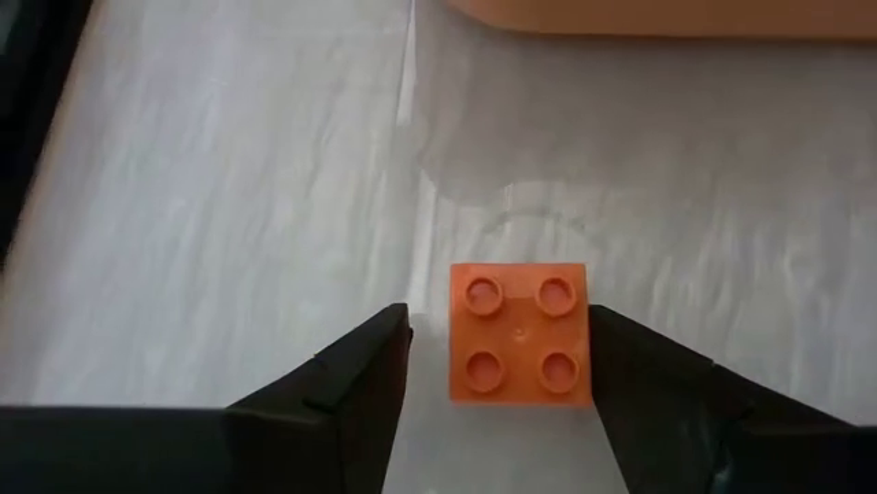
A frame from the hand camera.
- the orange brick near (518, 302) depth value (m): 0.102
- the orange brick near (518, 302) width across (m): 0.031
